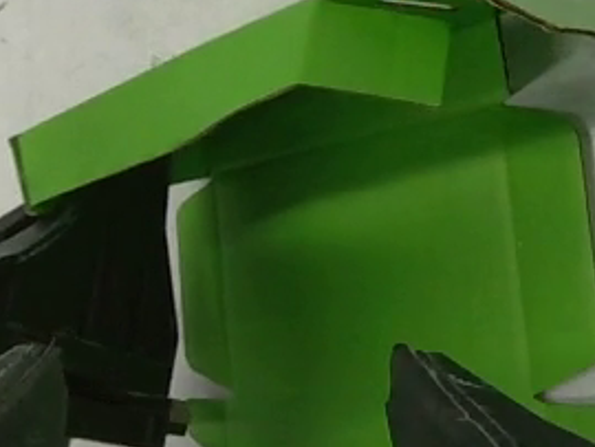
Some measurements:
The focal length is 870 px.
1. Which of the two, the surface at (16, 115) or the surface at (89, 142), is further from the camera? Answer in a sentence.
The surface at (16, 115) is the farther one.
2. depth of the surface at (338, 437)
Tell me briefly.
Looks like 28.0 cm.
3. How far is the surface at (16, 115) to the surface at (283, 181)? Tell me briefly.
About 17.9 cm, straight-line.
